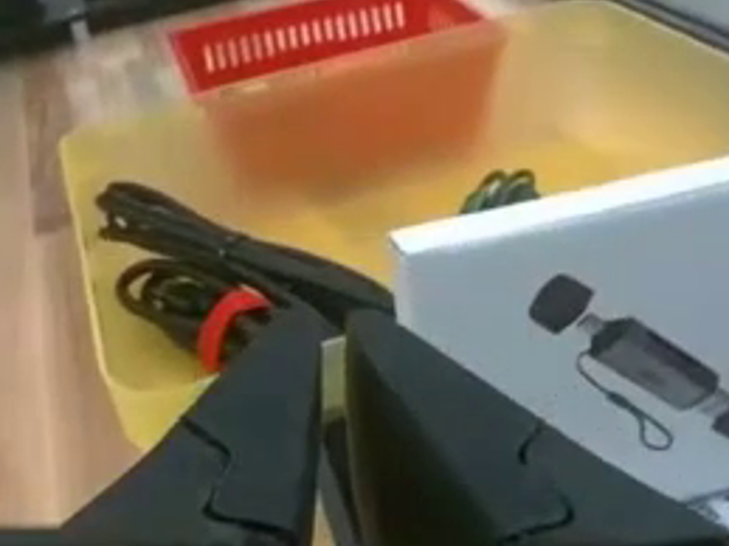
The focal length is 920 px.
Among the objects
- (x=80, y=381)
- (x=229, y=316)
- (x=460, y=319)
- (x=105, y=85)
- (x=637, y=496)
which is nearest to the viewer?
(x=637, y=496)

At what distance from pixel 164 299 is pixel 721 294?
19.8 centimetres

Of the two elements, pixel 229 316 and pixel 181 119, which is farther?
pixel 181 119

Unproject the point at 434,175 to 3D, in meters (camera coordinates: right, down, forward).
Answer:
(0.032, -0.047, 0.438)

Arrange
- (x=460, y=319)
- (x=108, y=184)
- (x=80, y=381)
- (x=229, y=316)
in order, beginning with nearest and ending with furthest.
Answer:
(x=460, y=319)
(x=229, y=316)
(x=80, y=381)
(x=108, y=184)

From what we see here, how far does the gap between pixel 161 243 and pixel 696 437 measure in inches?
8.19

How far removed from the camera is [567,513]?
64 mm

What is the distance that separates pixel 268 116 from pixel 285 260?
87mm

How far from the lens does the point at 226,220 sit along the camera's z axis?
419 millimetres

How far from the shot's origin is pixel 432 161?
0.44 meters

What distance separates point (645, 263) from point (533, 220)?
0.095 ft

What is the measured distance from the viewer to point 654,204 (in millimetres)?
217

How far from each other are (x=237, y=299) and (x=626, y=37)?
0.21 metres

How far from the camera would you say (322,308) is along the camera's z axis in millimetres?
326

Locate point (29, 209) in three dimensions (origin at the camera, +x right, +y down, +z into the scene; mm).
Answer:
(-174, -33, 456)

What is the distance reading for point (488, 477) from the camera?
7.0 cm

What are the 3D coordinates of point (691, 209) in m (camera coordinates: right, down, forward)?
(0.074, -0.015, 0.220)

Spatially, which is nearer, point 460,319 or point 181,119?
point 460,319

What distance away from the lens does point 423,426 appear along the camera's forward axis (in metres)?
0.08

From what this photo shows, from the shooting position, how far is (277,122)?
0.40m

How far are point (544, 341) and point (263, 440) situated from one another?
158 mm

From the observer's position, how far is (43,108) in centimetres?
56.5

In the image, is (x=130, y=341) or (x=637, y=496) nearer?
(x=637, y=496)
